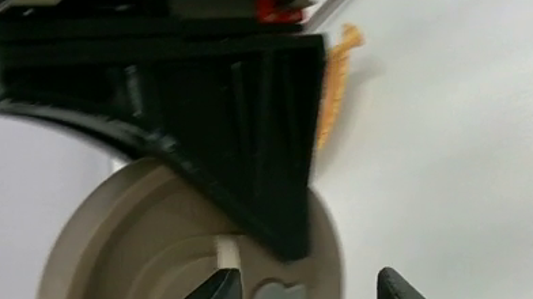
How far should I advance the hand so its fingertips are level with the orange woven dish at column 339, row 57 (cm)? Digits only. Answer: 37.6
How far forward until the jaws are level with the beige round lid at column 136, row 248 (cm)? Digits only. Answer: 1.5
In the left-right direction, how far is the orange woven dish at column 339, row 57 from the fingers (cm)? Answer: 3.2 right
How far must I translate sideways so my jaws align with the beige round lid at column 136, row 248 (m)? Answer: 0.052 left
